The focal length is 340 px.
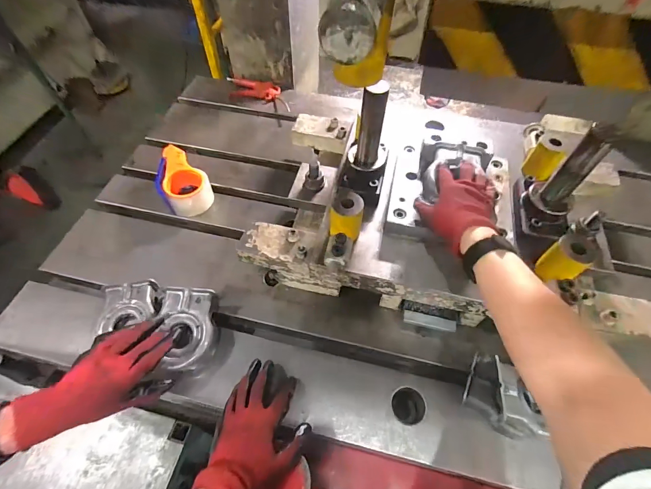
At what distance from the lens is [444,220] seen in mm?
448

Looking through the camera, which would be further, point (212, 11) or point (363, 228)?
point (212, 11)

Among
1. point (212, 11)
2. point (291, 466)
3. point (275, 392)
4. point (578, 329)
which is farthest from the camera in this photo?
point (212, 11)

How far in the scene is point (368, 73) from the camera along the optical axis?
1.073ft

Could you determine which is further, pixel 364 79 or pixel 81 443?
pixel 81 443

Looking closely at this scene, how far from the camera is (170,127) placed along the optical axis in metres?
0.909

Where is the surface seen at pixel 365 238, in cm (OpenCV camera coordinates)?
(6.7, -1.0, 57.0)

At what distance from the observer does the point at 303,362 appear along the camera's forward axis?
0.553m

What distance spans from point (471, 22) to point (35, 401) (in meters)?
0.630

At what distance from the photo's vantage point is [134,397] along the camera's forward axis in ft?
1.523

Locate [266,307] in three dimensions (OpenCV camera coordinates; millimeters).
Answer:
(-107, 113, 615)

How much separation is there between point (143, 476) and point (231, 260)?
22.25 inches

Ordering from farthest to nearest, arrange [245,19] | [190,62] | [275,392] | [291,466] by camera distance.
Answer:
1. [190,62]
2. [245,19]
3. [275,392]
4. [291,466]

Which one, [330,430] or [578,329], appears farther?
[330,430]

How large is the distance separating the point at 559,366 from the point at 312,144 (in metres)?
0.606

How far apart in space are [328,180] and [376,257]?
206 millimetres

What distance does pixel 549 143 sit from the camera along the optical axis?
599 millimetres

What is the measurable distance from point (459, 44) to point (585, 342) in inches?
11.43

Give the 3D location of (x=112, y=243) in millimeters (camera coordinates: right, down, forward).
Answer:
(-406, -2, 650)

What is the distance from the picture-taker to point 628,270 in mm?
684

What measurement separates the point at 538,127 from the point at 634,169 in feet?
1.036

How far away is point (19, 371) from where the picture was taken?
1.977 feet

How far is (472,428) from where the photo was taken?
51.0cm
